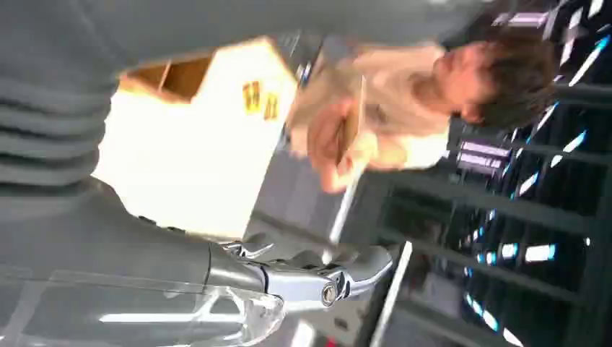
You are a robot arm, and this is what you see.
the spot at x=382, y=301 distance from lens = 92.4 cm
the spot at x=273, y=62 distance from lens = 63.1 cm
